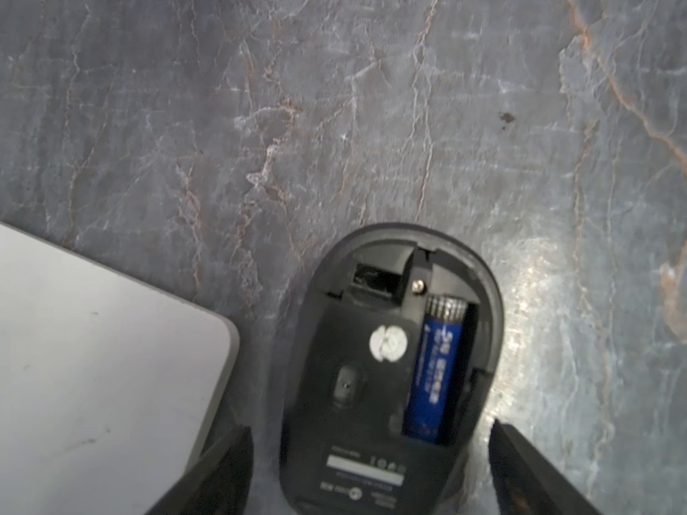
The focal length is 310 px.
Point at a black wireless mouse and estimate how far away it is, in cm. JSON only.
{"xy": [395, 352], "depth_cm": 9.2}
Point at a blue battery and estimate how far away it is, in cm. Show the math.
Pixel: (444, 309)
Opposite edges: (417, 438), (448, 296)
Apparent span = sqrt((448 - 417)^2 + (438 - 296)^2) = 145 px
Physical span ≈ 4.2 cm
Depth = focal length * physical span / apparent span = 310 * 4.2 / 145 = 9.0 cm
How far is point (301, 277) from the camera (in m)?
0.12
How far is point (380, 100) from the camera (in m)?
0.13
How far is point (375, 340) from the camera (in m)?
0.09
